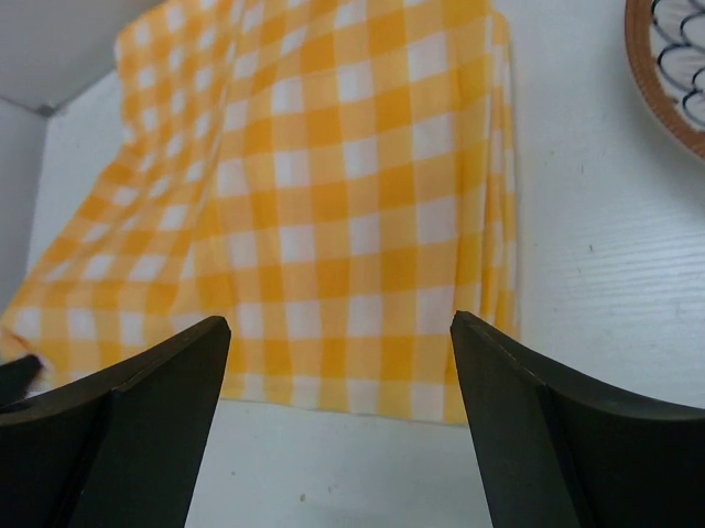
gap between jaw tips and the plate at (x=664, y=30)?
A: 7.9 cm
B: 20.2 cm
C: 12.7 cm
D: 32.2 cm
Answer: B
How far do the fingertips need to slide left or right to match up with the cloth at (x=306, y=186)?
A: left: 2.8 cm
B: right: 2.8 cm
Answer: A
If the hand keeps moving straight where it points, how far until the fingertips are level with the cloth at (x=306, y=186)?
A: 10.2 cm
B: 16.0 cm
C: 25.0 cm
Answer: B
